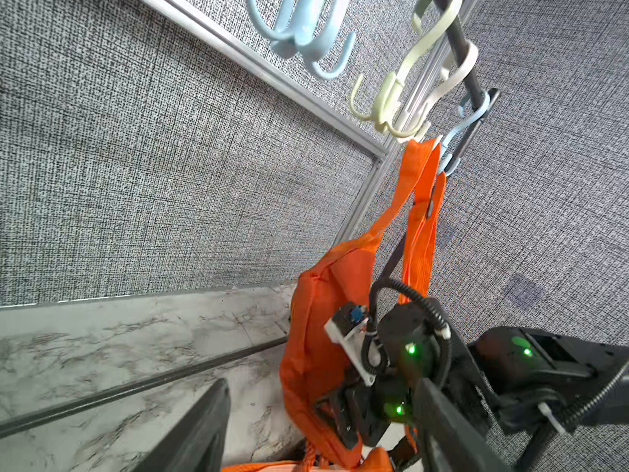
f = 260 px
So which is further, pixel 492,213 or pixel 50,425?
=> It would be pixel 492,213.
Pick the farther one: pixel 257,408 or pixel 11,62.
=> The farther one is pixel 257,408.
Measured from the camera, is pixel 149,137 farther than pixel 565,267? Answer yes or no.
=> No.
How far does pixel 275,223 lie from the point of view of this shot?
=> Maybe 70.3cm.
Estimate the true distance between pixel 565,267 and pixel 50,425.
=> 91.0cm or so.
